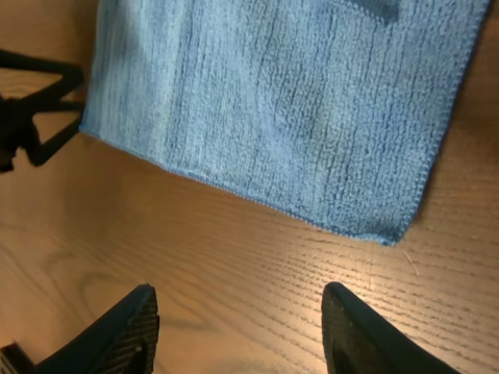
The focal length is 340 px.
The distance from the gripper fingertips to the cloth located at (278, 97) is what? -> approx. 13.1 centimetres
